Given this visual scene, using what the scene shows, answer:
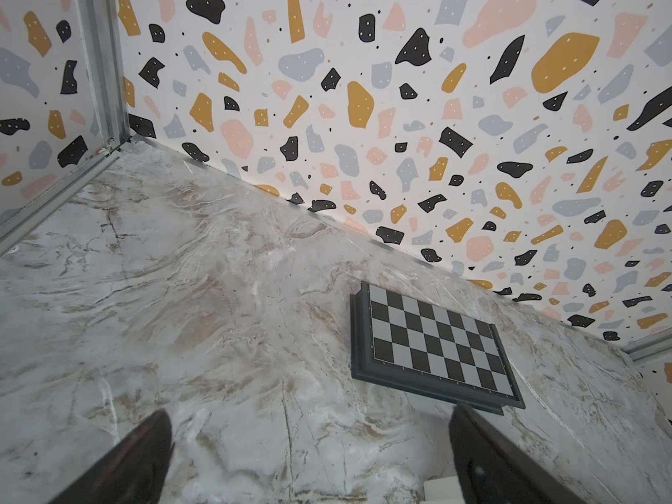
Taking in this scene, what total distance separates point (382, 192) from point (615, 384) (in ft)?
1.933

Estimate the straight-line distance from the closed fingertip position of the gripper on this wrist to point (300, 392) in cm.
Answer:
25.3

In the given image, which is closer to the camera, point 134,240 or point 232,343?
point 232,343

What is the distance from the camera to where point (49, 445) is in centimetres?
20.4

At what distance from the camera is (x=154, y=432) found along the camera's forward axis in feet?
0.249

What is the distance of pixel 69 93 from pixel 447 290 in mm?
675

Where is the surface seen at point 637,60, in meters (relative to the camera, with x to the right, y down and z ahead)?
(0.357, -0.214, 0.386)

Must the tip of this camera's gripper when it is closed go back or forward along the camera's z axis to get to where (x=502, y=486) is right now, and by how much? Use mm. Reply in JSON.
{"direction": "back", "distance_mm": 20}

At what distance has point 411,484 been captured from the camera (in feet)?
1.034

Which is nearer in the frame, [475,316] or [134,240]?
[134,240]

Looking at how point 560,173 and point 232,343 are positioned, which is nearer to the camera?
point 232,343

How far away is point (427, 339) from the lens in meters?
0.408

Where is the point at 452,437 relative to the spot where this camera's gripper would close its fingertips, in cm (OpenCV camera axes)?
(4.8, 0.2, 0.3)

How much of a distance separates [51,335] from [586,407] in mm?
785

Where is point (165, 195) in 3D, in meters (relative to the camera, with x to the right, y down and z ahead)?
(-0.260, -0.080, 0.409)

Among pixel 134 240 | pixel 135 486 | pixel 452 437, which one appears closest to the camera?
pixel 135 486

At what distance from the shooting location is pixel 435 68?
1.316 ft

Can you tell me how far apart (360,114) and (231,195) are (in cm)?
24.1

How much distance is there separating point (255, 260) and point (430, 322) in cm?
27.3

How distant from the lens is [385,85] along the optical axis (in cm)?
41.8

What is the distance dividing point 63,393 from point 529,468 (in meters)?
0.339

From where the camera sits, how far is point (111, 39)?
0.378m

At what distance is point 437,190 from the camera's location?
51.9 cm

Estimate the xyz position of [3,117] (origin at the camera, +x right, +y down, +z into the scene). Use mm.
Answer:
(-383, -146, 296)

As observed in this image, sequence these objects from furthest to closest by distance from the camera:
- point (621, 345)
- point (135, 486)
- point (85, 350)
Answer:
point (621, 345) → point (85, 350) → point (135, 486)

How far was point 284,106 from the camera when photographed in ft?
1.451

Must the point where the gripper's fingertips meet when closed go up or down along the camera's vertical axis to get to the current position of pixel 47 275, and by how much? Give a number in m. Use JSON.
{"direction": "up", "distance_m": 0.032}
